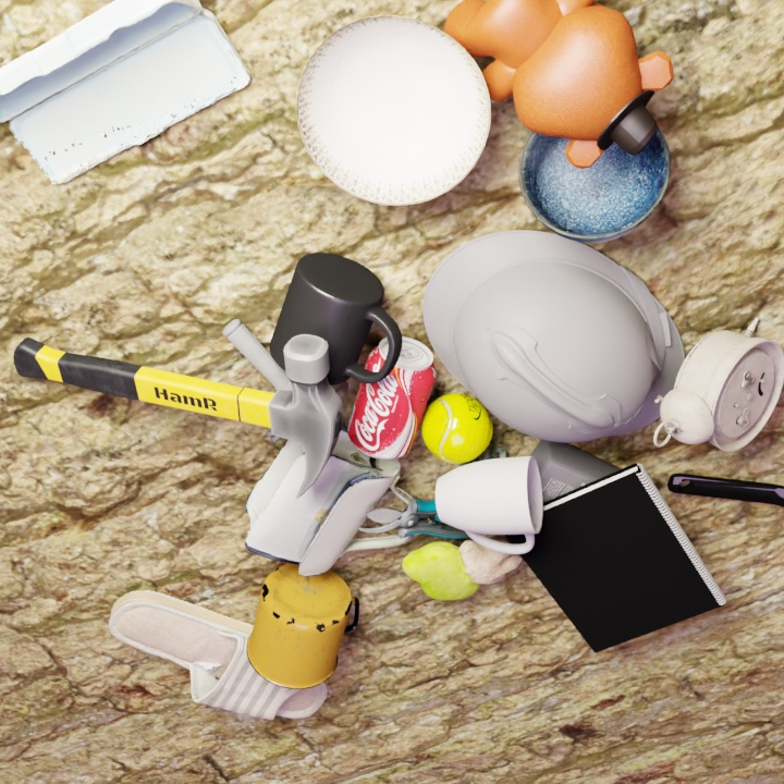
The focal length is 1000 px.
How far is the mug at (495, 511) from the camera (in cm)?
94.1
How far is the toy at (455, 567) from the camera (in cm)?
104.7
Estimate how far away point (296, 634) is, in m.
1.025
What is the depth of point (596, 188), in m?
0.761
